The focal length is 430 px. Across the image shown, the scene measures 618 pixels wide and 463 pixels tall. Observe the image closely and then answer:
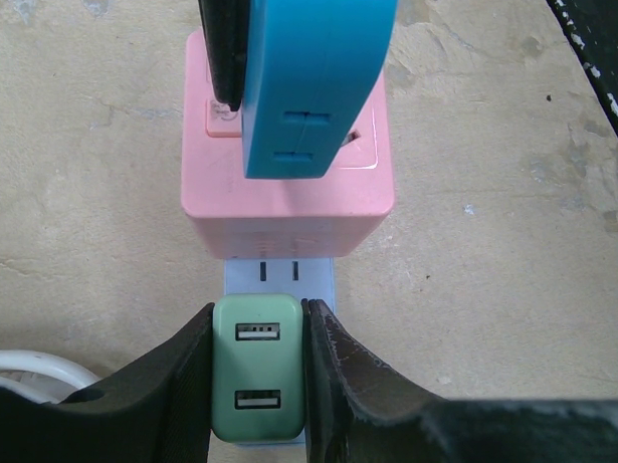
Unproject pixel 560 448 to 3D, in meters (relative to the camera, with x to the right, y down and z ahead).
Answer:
(0.019, 0.016, 0.032)

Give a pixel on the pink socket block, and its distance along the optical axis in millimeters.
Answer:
(288,199), 116 millimeters

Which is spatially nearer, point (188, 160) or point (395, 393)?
point (395, 393)

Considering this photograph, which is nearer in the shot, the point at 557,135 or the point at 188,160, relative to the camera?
the point at 188,160

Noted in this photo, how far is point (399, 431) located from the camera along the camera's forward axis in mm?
43

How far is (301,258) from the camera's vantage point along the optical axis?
0.166 metres

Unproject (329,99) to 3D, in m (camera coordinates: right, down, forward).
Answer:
(0.003, -0.019, 0.063)

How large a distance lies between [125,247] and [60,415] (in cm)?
16.4

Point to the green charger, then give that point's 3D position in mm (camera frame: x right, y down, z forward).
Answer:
(256, 380), at (-14, 41, 116)

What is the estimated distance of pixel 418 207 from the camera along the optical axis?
0.700 feet

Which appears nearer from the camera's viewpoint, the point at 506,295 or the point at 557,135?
the point at 506,295

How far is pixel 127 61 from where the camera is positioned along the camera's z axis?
8.59 inches

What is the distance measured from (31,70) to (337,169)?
0.185 meters

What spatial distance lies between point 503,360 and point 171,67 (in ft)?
0.705

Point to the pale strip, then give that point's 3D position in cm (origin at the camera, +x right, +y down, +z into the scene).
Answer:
(278, 274), at (-1.2, 1.7, 16.7)

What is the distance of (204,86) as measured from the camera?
12.1cm

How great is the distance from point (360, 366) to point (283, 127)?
0.051m

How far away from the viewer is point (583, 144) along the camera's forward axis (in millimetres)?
233

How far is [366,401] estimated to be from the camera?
0.222ft

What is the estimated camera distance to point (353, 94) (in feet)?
0.205
